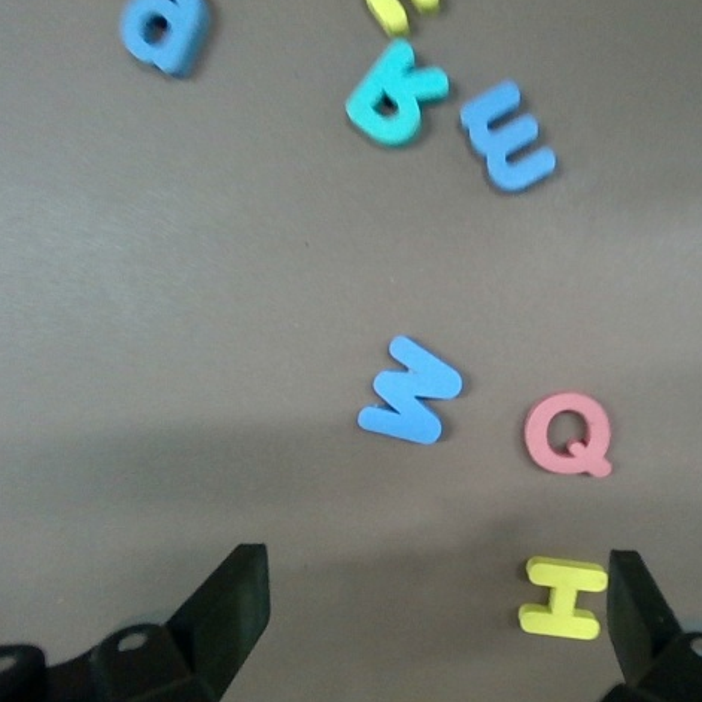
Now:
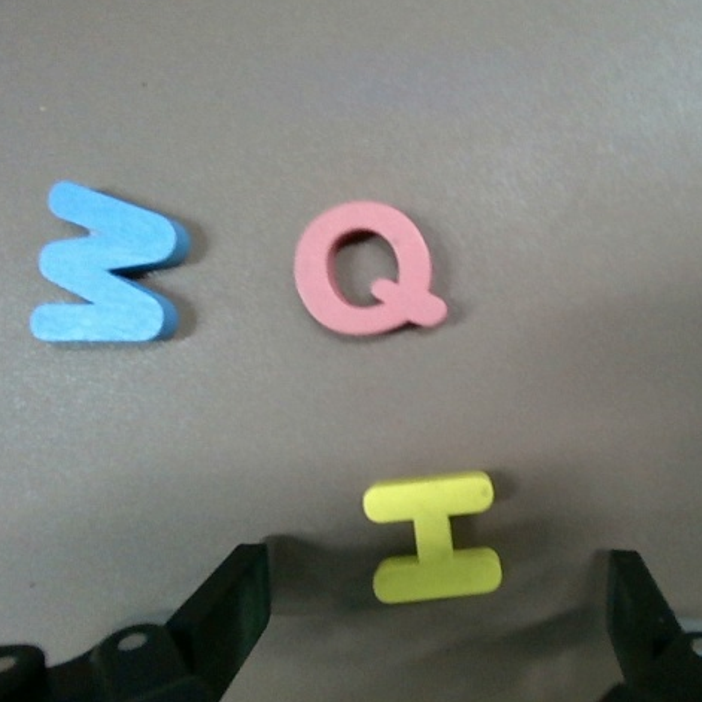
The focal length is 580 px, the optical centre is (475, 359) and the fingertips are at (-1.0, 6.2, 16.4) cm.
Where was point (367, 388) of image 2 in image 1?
[546, 500]
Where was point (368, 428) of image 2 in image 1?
[540, 525]
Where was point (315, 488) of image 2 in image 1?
[498, 552]
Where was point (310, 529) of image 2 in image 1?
[488, 576]
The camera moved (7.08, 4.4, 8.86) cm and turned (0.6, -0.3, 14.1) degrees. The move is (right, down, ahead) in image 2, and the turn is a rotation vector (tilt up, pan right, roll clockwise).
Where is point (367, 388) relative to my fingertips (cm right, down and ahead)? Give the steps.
In image 1: (546, 500)
Lens distortion: small
Corrected for the turn = (546, 500) rotated by (-0.6, 0.3, -14.1) degrees = (582, 484)
Shift in x = 582 - 367 = 215 px
Pixels from centre = 582 - 475 = 107 px
Depth = (focal length * move right - pixels from centre * move ahead) / shift = (580 * 7.08 - 107 * 8.86) / 215 = (4106.4 - 948.02) / 215 = 3158.38 / 215 = 14.7 cm
Right of the camera = (x - centre x) * depth / focal length = (367 - 475) * 14.7 / 580 = -2.7 cm
Down from the camera = (y - centre y) * depth / focal length = (388 - 359) * 14.7 / 580 = 0.7 cm
Offset = (right, down, depth) - fingertips = (-2.7, 0.7, 14.7) - (-1.0, 6.2, 16.4) = (-1.7, -5.5, -1.7) cm
Is that point where the fingertips would close? no
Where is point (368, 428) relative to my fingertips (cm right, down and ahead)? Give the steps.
In image 1: (540, 525)
Lens distortion: small
Corrected for the turn = (540, 525) rotated by (-0.6, 0.3, -14.1) degrees = (583, 510)
Shift in x = 583 - 368 = 215 px
Pixels from centre = 583 - 475 = 108 px
Depth = (focal length * move right - pixels from centre * move ahead) / shift = (580 * 7.08 - 108 * 8.86) / 215 = (4106.4 - 956.88) / 215 = 3149.52 / 215 = 14.6 cm
Right of the camera = (x - centre x) * depth / focal length = (368 - 475) * 14.6 / 580 = -2.7 cm
Down from the camera = (y - centre y) * depth / focal length = (428 - 359) * 14.6 / 580 = 1.7 cm
Offset = (right, down, depth) - fingertips = (-2.7, 1.7, 14.6) - (-1.0, 6.2, 16.4) = (-1.7, -4.5, -1.8) cm
Is that point where the fingertips would close? no
